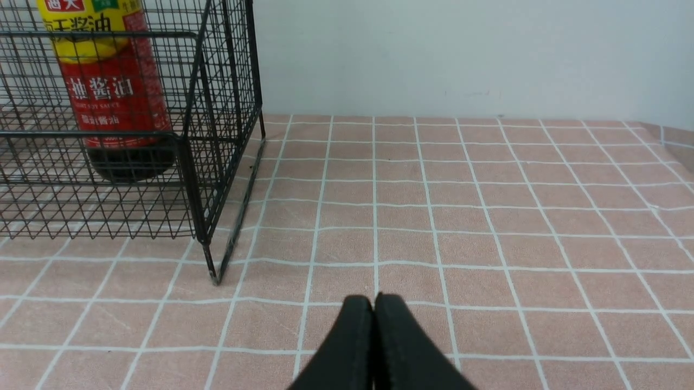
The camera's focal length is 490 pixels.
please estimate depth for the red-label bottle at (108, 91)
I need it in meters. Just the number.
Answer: 0.391
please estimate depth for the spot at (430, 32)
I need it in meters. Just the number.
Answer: 0.578
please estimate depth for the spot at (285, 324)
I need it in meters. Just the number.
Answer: 0.342
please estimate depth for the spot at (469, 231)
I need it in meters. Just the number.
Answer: 0.432
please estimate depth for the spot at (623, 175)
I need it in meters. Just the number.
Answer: 0.514
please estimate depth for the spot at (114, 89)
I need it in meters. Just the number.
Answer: 0.392
